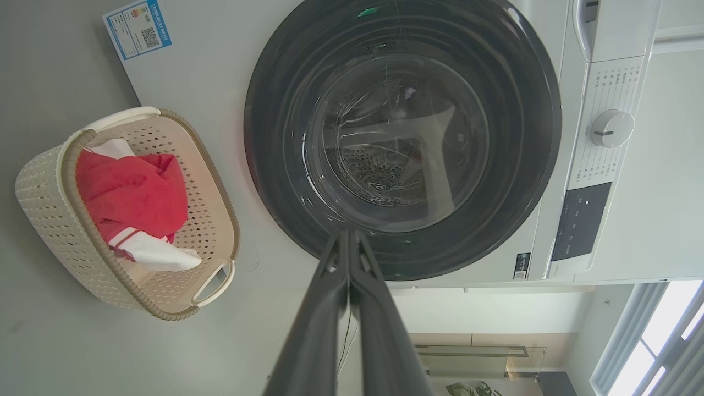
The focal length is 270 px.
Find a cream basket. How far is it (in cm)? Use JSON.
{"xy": [160, 292], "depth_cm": 38.0}
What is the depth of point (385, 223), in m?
0.470
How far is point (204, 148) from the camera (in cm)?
41.5
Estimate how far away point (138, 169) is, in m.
0.333
